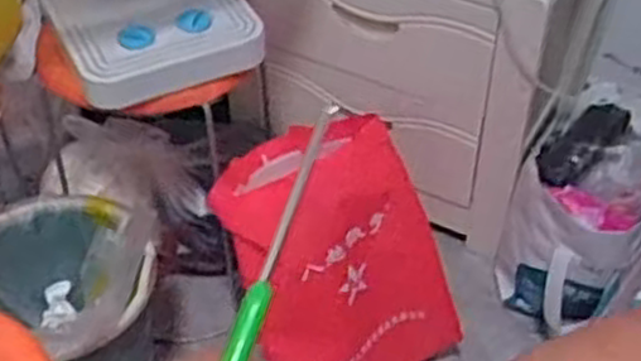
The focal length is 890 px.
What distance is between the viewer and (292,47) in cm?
135.7

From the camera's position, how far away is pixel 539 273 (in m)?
1.286

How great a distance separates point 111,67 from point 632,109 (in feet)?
2.586

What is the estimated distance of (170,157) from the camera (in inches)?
52.87

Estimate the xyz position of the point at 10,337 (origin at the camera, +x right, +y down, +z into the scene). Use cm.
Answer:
(-26.9, 13.7, 79.9)

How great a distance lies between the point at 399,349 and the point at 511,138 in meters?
0.347

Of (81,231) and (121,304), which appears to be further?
(81,231)

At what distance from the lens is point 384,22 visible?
4.126ft

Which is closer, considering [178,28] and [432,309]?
[178,28]

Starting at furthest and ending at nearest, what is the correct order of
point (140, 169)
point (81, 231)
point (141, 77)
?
point (140, 169) > point (81, 231) > point (141, 77)

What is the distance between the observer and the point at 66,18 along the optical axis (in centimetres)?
107.9

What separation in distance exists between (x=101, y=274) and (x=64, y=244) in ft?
0.538

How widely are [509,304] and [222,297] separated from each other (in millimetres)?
448

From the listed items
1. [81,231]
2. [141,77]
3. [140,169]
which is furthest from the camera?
[140,169]

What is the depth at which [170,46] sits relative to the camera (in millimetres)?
1051

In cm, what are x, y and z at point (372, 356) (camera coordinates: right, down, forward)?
(7.0, 23.3, 118.4)

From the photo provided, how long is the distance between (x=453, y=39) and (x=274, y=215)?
384mm

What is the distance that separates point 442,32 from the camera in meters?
1.214

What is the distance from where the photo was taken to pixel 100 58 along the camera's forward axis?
103.7cm

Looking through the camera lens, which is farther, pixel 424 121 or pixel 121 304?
pixel 424 121

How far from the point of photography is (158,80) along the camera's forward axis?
1038 mm

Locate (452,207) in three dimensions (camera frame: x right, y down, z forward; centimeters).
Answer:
(21.3, 4.4, 142.8)

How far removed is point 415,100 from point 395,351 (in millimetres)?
365
